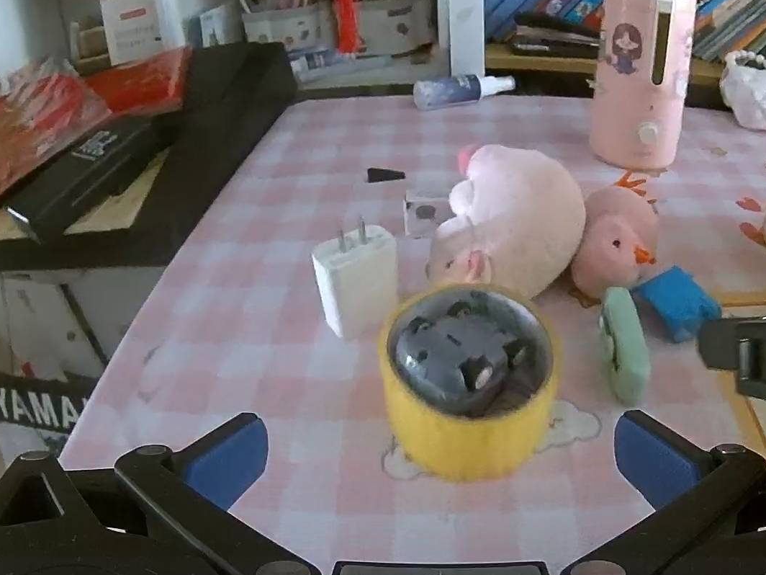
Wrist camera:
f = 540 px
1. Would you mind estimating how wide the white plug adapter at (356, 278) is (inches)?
Approx. 1.8 in.
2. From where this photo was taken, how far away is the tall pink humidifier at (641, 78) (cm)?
Approx. 41.1 cm.
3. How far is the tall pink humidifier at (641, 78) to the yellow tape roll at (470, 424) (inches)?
Approx. 13.5 in.
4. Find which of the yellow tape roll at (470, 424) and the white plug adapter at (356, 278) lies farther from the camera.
The white plug adapter.
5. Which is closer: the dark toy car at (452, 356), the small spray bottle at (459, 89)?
The dark toy car.
